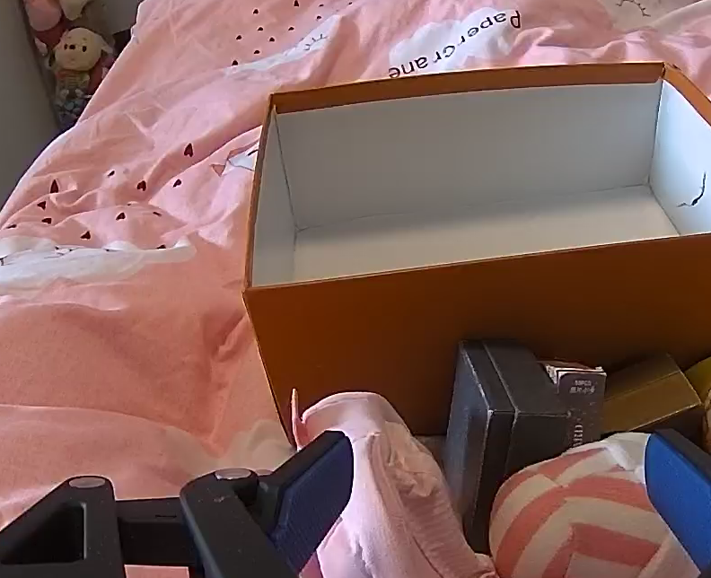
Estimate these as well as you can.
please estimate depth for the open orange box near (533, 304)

11.7 in

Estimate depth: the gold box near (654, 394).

11.7 in

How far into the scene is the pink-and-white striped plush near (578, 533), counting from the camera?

7.6 in

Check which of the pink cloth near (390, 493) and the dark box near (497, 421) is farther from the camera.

the dark box

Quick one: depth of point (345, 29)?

31.4 in

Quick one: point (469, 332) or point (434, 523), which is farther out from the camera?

point (469, 332)

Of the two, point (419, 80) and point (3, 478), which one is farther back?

point (419, 80)

